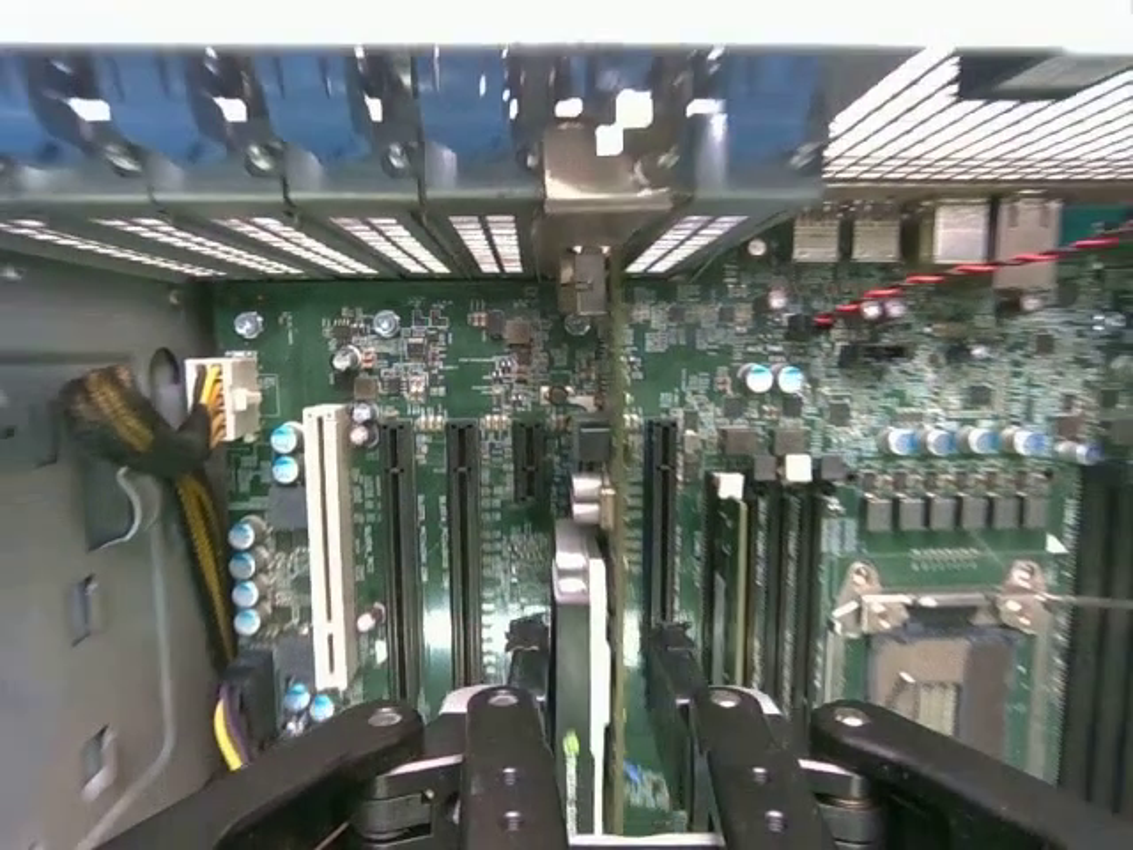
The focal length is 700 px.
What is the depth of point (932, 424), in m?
0.223
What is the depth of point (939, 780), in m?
0.083
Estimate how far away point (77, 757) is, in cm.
15.8
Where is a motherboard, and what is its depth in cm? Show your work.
Pixel: (816, 459)
Edge pixels: (233, 580), (1078, 488)
Size in pixels = √((1078 − 233)² + (580 − 488)²) = 850 px
Actual size ≈ 27.3 cm
Distance = focal length × actual size ÷ size in pixels = 700 × 27.3 ÷ 850 = 22.5 cm
